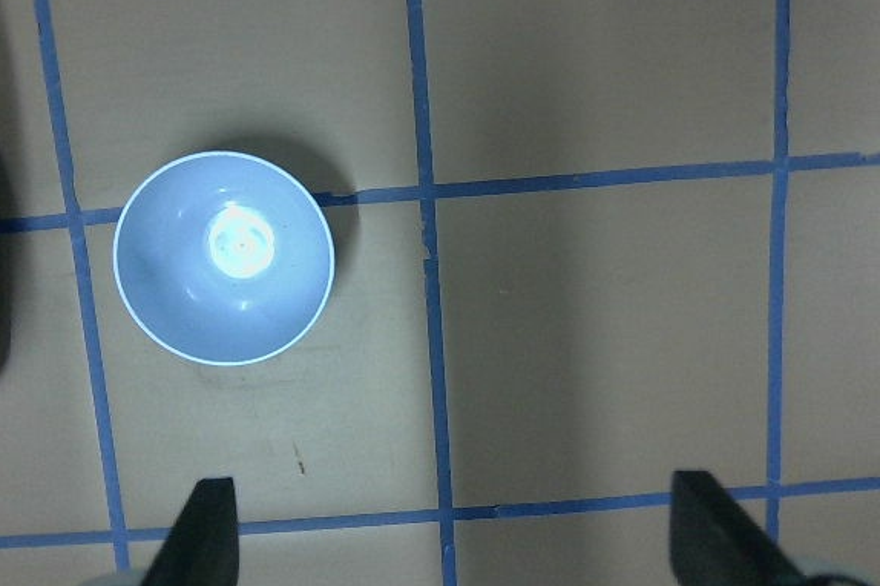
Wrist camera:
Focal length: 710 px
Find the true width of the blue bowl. 0.138 metres.
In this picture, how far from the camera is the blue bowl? 0.499 metres.
